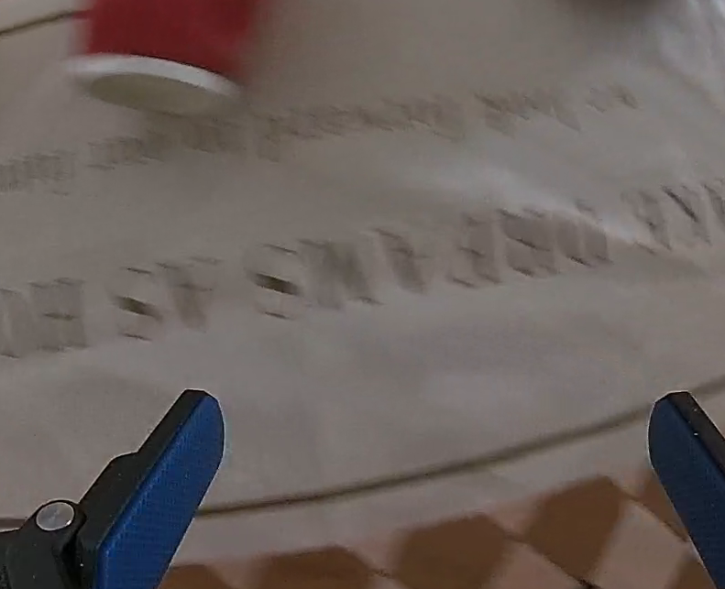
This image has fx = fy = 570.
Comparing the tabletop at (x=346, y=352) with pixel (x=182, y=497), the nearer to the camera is pixel (x=182, y=497).
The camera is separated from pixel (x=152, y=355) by 9 in.
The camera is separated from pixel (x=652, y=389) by 9 in.
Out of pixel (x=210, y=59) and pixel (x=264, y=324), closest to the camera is pixel (x=210, y=59).
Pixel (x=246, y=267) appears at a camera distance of 9 in.
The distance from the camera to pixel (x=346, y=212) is 9 in.
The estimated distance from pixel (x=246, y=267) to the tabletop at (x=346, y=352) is 2 in.
